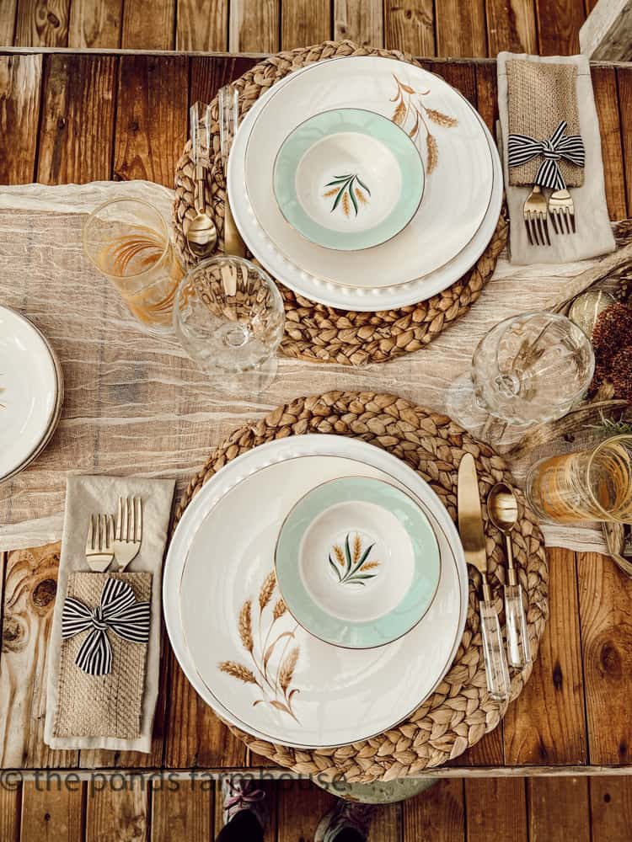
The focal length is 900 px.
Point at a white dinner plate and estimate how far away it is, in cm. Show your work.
Pixel: (242, 577)
Edges: (211, 481), (383, 728)
Apparent span = √((383 - 211)² + (728 - 481)²) = 301 px
Physical span ≈ 26.9 cm
Distance = focal length · physical span / apparent span = 900 · 26.9 / 301 = 80.4 cm
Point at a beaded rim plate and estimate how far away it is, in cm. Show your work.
Pixel: (282, 718)
Edges: (290, 743), (320, 435)
Apparent span = √((320 - 290)² + (743 - 435)²) = 309 px
Physical span ≈ 28.3 cm
Distance = focal length · physical span / apparent span = 900 · 28.3 / 309 = 82.4 cm
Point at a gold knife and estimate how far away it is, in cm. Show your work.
Pixel: (480, 564)
Edges: (463, 456), (500, 700)
Apparent span = √((500 - 463)² + (700 - 456)²) = 247 px
Physical span ≈ 22.8 cm
Distance = focal length · physical span / apparent span = 900 · 22.8 / 247 = 83.1 cm
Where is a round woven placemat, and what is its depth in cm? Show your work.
Pixel: (466, 671)
Edges: (378, 395), (442, 762)
Apparent span = √((442 - 378)² + (762 - 395)²) = 373 px
Physical span ≈ 35.3 cm
Distance = focal length · physical span / apparent span = 900 · 35.3 / 373 = 85.2 cm
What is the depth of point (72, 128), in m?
0.966
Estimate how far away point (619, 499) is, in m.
0.838
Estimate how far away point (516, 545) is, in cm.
85.6
